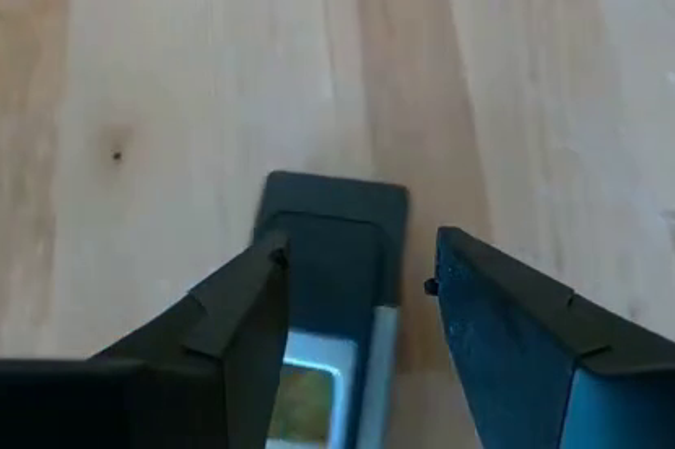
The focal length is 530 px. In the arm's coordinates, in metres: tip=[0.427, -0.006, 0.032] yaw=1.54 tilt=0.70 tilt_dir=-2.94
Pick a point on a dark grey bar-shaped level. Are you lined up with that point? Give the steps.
Dark grey bar-shaped level: pixel (327, 293)
Going straight down, the gripper lands at: (381, 266)
Error right in the image ≈ -0.014 m
Error up in the image ≈ -0.006 m
Image right, in the arm's axes = (cos(yaw), sin(yaw)) = (cos(1.54), sin(1.54)) = (0.031, 1.000)
Image up, in the arm's axes = (-sin(yaw), cos(yaw)) = (-1.000, 0.031)
Move = error right · image right + error up · image up = -0.014 · (0.031, 1.000) + (-0.006) · (-1.000, 0.031) = (0.006, -0.014) m
Target = tip + move = (0.427, -0.006) + (0.006, -0.014) = (0.433, -0.020) m
Length of the move = √(0.006² + (-0.014)²) = 0.015 m
Lined up (within 0.02 m)? 0.015 < 0.02, so yes
